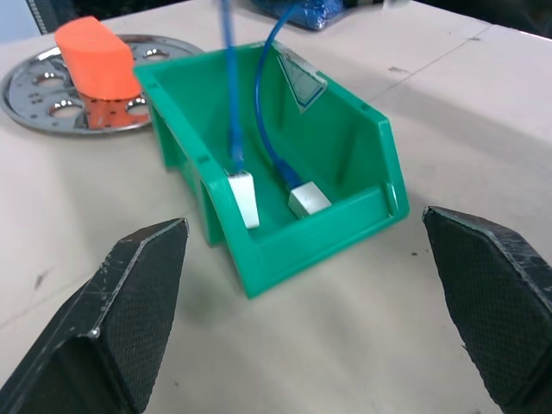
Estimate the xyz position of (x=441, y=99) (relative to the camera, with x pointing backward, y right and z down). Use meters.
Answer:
(-0.393, 0.192, -0.127)

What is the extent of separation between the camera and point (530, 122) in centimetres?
36.2

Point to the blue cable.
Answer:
[232,104]

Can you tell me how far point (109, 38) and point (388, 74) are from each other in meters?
0.328

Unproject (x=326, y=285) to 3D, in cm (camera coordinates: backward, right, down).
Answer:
(-21.0, 3.1, 4.8)

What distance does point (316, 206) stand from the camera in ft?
0.795

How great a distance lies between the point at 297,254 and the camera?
0.196m

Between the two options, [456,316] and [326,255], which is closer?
[456,316]

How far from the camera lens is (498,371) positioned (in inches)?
2.71

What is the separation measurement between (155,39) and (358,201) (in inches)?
15.55

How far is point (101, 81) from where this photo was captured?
1.092ft

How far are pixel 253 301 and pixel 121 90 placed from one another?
10.41 inches

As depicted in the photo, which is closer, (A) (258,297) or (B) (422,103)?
(A) (258,297)

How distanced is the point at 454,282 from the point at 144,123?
0.998 ft

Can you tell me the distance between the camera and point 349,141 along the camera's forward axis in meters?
0.234

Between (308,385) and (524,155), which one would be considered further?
(524,155)

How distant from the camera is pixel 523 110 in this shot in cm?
37.9

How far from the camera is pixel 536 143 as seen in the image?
333mm
